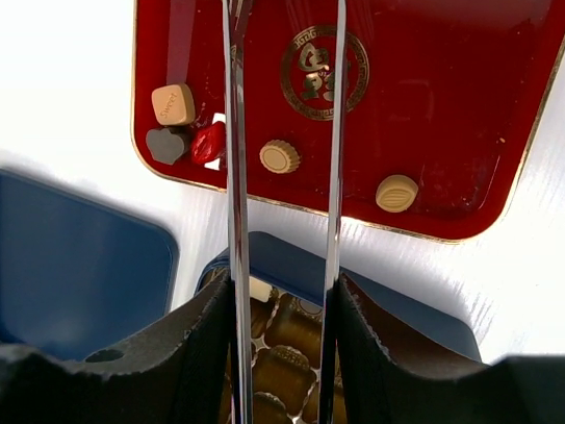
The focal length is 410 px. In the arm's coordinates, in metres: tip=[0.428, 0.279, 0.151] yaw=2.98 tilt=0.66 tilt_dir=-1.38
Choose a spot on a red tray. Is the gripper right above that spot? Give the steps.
Red tray: at (454, 60)
Spot straight below the gripper: (337, 207)
Gap right in the picture ≈ 0.064 m
Gap up in the picture ≈ 0.090 m
Picture right, in the arm's axes = (cos(yaw), sin(yaw)) = (cos(2.98), sin(2.98)) = (-0.987, 0.161)
Picture up, in the arm's axes = (-sin(yaw), cos(yaw)) = (-0.161, -0.987)
Move = gap right × picture right + gap up × picture up = 0.064 × (-0.987, 0.161) + 0.090 × (-0.161, -0.987) = (-0.078, -0.079) m
New position = tip + move = (0.428, 0.279) + (-0.078, -0.079) = (0.350, 0.200) m
Distance to move = √((-0.078)² + (-0.079)²) = 0.111 m
Lined up (within 0.02 m)? 0.111 ≥ 0.02, so no
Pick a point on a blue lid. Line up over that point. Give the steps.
Blue lid: at (75, 272)
Spot straight below the gripper: (337, 207)
Gap right in the picture ≈ -0.222 m
Gap up in the picture ≈ -0.069 m
Picture right, in the arm's axes = (cos(yaw), sin(yaw)) = (cos(2.98), sin(2.98)) = (-0.987, 0.161)
Picture up, in the arm's axes = (-sin(yaw), cos(yaw)) = (-0.161, -0.987)
Move = gap right × picture right + gap up × picture up = -0.222 × (-0.987, 0.161) + (-0.069) × (-0.161, -0.987) = (0.230, 0.032) m
New position = tip + move = (0.428, 0.279) + (0.230, 0.032) = (0.658, 0.311) m
Distance to move = √(0.230² + 0.032²) = 0.232 m
Lined up already (within 0.02 m)? 0.232 ≥ 0.02, so no
